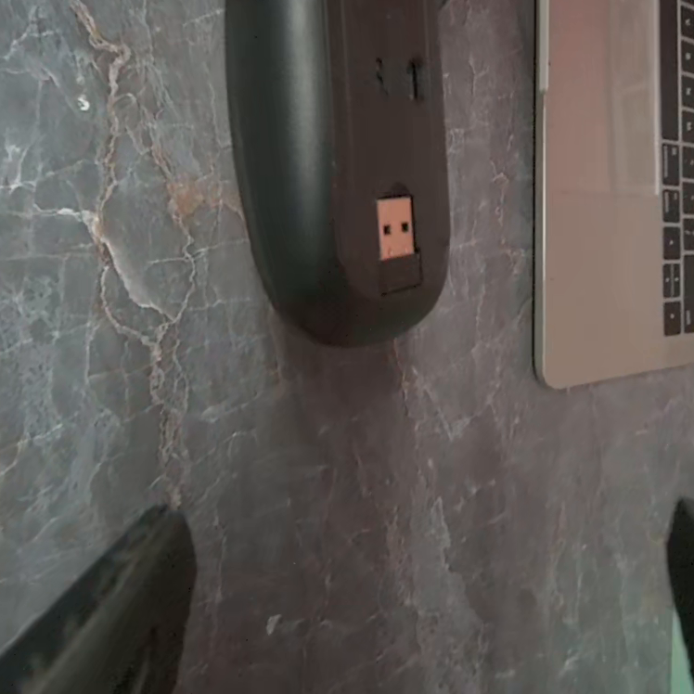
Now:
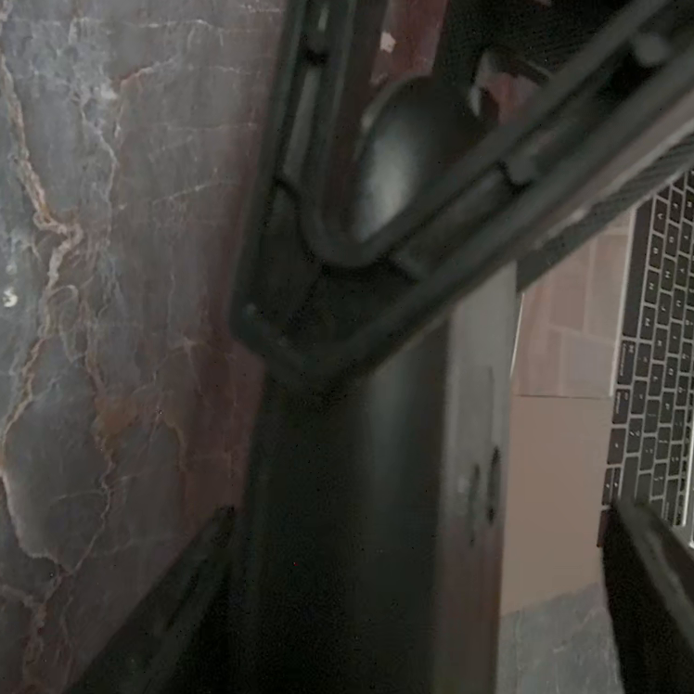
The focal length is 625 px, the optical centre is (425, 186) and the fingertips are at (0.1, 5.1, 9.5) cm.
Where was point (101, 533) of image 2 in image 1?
[193, 292]
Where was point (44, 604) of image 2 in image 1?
[158, 344]
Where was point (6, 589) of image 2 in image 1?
[126, 329]
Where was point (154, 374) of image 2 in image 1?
[211, 166]
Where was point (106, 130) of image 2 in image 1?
out of view
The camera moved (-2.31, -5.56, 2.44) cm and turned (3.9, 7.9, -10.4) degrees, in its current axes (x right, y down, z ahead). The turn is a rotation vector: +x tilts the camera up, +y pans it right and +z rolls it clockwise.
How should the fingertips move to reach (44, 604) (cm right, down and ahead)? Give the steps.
In image 1: (158, 344)
Lens distortion: small
With the camera's turn undone = (158, 344) rotated by (-3.9, -7.9, 10.4) degrees = (12, 340)
Shift in y = 340 - 604 = -264 px
Pixels from centre = 340 - 186 = 154 px
Depth = (focal length · move down - pixels from centre · move ahead) / shift = (625 · (-5.56) - 154 · 2.44) / (-264) = (-3475 - 375.76) / (-264) = -3850.76 / (-264) = 14.6 cm
Right of the camera ≈ -8.9 cm
Down from the camera ≈ 9.2 cm
Offset = (right, down, depth) - fingertips = (-8.9, 9.2, 14.6) - (0.1, 5.1, 9.5) = (-9.0, 4.1, 5.1) cm
Between the fingers? no
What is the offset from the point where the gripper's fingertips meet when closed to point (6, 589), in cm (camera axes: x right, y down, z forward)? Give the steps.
In image 1: (126, 329)
Lens distortion: small
With the camera's turn undone = (126, 329) rotated by (-3.9, -7.9, 10.4) degrees = (-22, 318)
Shift in y = 318 - 589 = -271 px
Pixels from centre = 318 - 186 = 132 px
Depth = (focal length · move down - pixels from centre · move ahead) / shift = (625 · (-5.56) - 132 · 2.44) / (-271) = (-3475 - 322.08) / (-271) = -3797.08 / (-271) = 14.0 cm
Right of the camera ≈ -9.4 cm
Down from the camera ≈ 8.5 cm
Offset = (right, down, depth) - fingertips = (-9.4, 8.5, 14.0) - (0.1, 5.1, 9.5) = (-9.5, 3.4, 4.5) cm
Between the fingers? no
